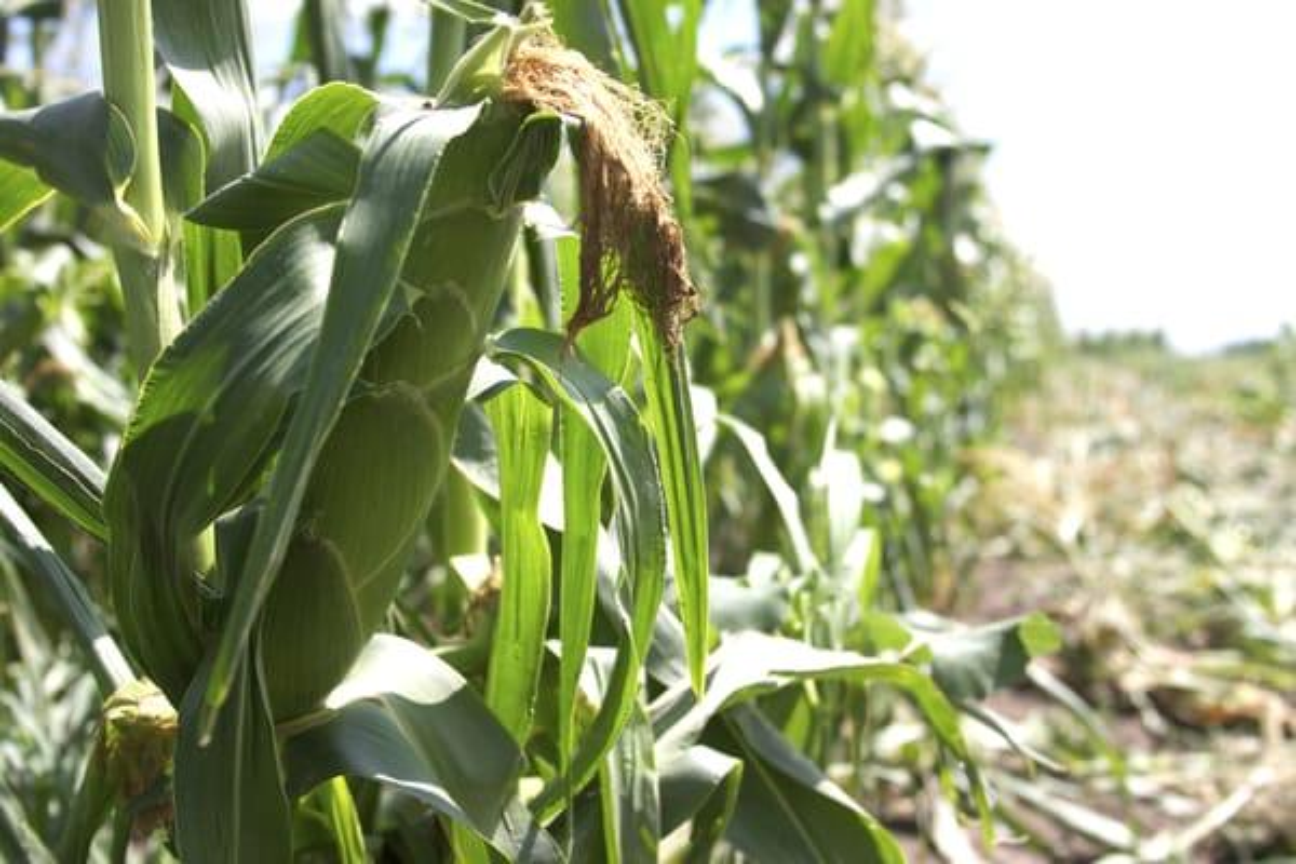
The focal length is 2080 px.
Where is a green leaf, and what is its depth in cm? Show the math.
Location: (342, 342)
Endpoints: (204, 722), (424, 113)
Apparent size = √((424 - 204)² + (722 - 113)²) = 648 px
Actual size ≈ 22.0 cm
Depth = focal length × actual size / apparent size = 2080 × 22.0 / 648 = 70.6 cm
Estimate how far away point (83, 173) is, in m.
0.825
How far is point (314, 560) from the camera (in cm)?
85.1
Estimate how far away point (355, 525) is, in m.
0.860
